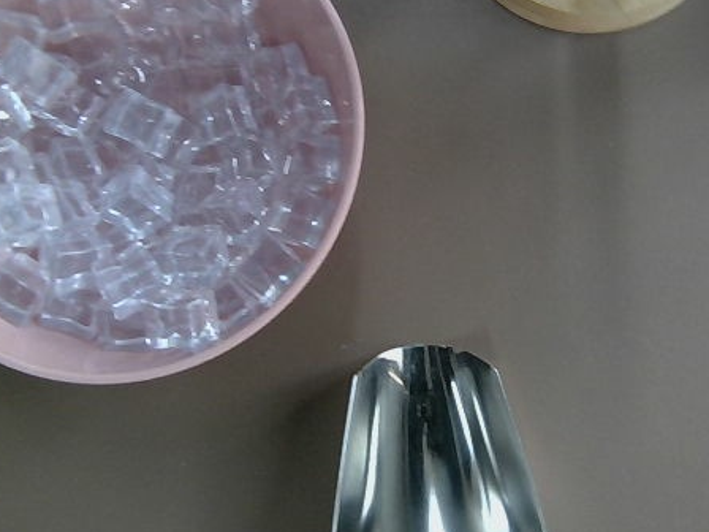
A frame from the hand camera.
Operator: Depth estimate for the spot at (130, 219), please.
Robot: 12.8 in
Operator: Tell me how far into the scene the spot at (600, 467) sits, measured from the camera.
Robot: 14.3 in
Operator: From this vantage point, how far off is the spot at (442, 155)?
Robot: 15.0 in
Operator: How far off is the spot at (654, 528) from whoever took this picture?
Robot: 14.2 in
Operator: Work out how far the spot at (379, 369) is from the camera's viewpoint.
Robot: 14.1 in
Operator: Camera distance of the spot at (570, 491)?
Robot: 14.3 in
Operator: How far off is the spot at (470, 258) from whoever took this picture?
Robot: 14.8 in
